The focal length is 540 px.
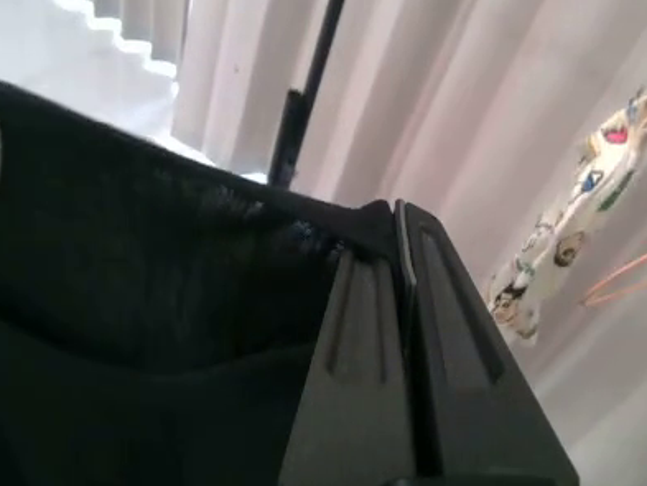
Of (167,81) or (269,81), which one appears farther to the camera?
(167,81)

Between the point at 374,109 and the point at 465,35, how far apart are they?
0.978ft

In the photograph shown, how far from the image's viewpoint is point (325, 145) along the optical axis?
147.4 centimetres

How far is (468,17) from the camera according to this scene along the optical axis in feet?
3.523

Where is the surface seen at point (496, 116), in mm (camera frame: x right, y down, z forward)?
(366, -268, 1098)

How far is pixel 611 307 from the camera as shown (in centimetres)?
103.6

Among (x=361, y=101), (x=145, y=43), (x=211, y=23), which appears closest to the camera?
(x=361, y=101)

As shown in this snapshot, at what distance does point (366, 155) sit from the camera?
139.4cm

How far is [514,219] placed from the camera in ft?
3.747

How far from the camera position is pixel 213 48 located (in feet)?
5.458

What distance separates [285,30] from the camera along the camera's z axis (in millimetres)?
1432

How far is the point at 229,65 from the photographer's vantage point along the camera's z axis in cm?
163.4

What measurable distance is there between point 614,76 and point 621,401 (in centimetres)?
65.7

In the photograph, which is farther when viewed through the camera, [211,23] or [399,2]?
[211,23]

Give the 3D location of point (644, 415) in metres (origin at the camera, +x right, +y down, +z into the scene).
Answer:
(0.656, 0.353, 1.051)

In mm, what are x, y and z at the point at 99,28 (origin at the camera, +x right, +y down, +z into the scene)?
(-884, -849, 2116)

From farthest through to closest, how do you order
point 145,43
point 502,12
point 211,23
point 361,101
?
point 145,43, point 211,23, point 361,101, point 502,12

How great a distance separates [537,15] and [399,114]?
1.335ft

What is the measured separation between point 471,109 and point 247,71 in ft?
2.410

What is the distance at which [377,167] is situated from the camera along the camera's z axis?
1.409 meters

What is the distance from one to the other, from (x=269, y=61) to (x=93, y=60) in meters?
0.855

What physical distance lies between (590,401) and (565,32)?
768 millimetres

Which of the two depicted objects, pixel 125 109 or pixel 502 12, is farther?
pixel 125 109
